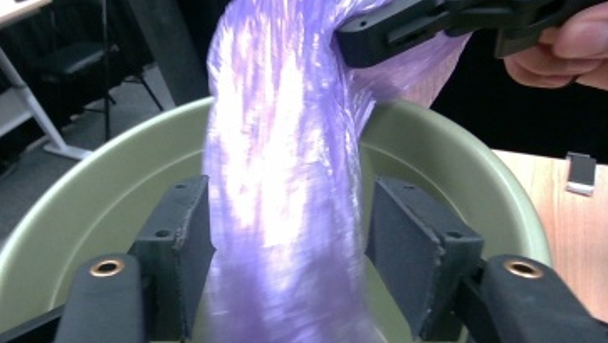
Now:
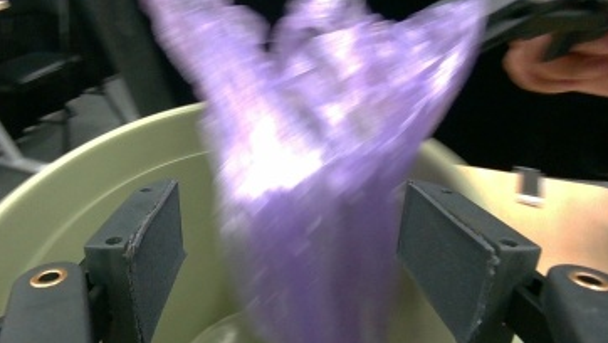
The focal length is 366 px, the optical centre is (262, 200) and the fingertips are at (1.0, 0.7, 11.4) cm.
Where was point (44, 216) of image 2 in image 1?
[89, 200]
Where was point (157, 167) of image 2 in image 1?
[189, 155]
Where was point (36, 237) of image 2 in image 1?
[81, 221]
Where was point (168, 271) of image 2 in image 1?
[204, 264]
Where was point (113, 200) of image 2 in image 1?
[148, 188]
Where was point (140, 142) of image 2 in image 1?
[174, 130]
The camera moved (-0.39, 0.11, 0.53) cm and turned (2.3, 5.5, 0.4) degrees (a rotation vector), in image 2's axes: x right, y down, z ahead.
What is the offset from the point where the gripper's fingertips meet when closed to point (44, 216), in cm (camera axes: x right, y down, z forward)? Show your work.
Match in image 1: (89, 200)
Lens distortion: small
With the camera's turn undone = (89, 200) rotated by (-2.3, -5.5, -0.4) degrees = (44, 216)
Shift in x = 44 − 44 = 0 px, too small to triangulate
Estimated depth ≈ 18.7 cm
Right of the camera = (x − centre x) × depth / focal length = (44 − 262) × 18.7 / 366 = -11.1 cm
Down from the camera = (y − centre y) × depth / focal length = (216 − 200) × 18.7 / 366 = 0.8 cm
Offset = (right, down, depth) − fingertips = (-11.1, 0.8, 18.7) − (1.0, 0.7, 11.4) = (-12.1, 0.1, 7.3) cm
Between the fingers? no
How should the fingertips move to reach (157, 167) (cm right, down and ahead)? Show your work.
Match in image 1: (189, 155)
Lens distortion: small
With the camera's turn undone = (189, 155) rotated by (-2.3, -5.5, -0.4) degrees = (152, 170)
Shift in x = 152 − 157 = -5 px, too small to triangulate
Estimated depth ≈ 23.1 cm
Right of the camera = (x − centre x) × depth / focal length = (157 − 262) × 23.1 / 366 = -6.6 cm
Down from the camera = (y − centre y) × depth / focal length = (167 − 200) × 23.1 / 366 = -2.1 cm
Offset = (right, down, depth) − fingertips = (-6.6, -2.1, 23.1) − (1.0, 0.7, 11.4) = (-7.6, -2.8, 11.7) cm
Between the fingers? no
